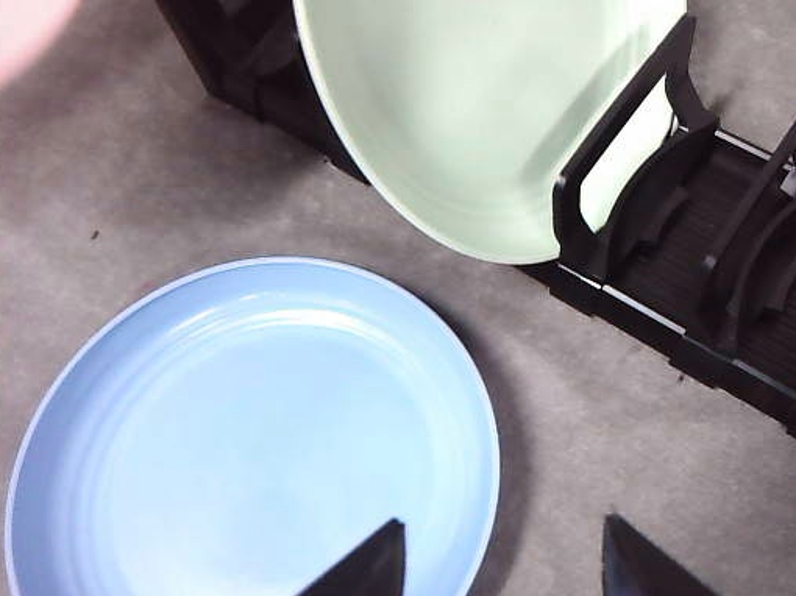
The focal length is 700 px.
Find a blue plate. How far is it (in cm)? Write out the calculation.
Pixel: (247, 459)
Edges: (7, 507), (499, 451)
Apparent size = √((499 - 7)² + (507 - 451)²) = 495 px
True size ≈ 19.9 cm
Depth = focal length · true size / apparent size = 700 · 19.9 / 495 = 28.1 cm
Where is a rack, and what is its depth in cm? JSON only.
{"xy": [770, 266], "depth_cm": 31.8}
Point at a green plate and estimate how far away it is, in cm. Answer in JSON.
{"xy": [475, 109], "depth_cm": 30.3}
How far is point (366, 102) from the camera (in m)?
0.259
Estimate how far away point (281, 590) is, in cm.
28.8
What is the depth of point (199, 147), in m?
0.378
